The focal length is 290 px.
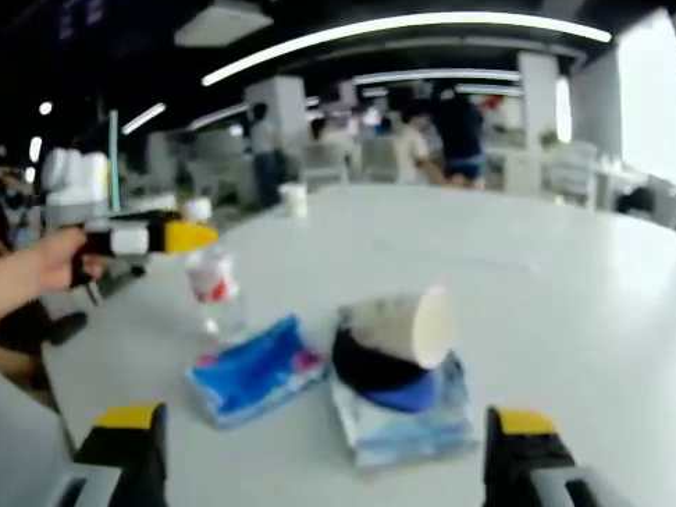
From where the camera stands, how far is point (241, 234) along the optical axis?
741 mm

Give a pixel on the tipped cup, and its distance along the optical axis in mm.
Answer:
(398,326), 233 mm

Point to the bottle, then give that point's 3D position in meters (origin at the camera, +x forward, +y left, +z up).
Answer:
(210,284), at (0.302, 0.139, -0.033)

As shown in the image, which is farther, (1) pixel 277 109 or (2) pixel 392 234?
(1) pixel 277 109

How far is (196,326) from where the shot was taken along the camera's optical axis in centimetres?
37.7

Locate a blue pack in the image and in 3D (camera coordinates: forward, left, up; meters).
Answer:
(408, 419), at (0.216, -0.061, -0.138)

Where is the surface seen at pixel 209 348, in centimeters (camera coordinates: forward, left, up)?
(33.1, 16.0, -11.7)

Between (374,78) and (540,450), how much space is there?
6.00m

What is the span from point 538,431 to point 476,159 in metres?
2.65

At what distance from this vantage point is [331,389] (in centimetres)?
26.4

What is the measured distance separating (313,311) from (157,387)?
0.23 metres

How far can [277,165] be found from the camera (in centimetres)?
346.7

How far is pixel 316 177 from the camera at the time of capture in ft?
9.93

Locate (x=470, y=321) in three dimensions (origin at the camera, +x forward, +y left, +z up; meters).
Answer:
(0.336, -0.166, -0.081)

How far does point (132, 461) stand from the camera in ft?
0.17

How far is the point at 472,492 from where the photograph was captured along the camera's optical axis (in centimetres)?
14.7

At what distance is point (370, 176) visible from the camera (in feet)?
8.61

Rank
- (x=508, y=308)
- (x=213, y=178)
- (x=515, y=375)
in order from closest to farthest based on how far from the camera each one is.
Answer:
(x=515, y=375), (x=508, y=308), (x=213, y=178)

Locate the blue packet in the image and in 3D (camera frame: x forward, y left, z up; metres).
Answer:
[256, 368], at (0.271, 0.081, -0.114)

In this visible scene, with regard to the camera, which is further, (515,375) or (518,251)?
(518,251)

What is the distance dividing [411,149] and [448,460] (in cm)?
264.5
